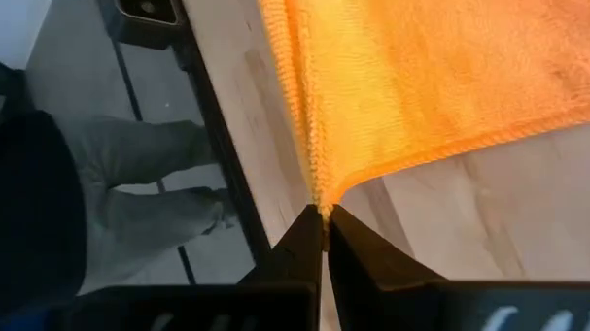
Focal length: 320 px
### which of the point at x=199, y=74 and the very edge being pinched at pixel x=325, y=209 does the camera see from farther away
The point at x=199, y=74.

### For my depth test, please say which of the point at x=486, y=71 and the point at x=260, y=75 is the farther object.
The point at x=260, y=75.

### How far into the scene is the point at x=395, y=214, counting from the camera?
About 16.5 cm.

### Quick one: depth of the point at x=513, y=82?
About 12.6 cm.

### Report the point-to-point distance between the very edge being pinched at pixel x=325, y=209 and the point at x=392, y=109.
About 7.2 cm.

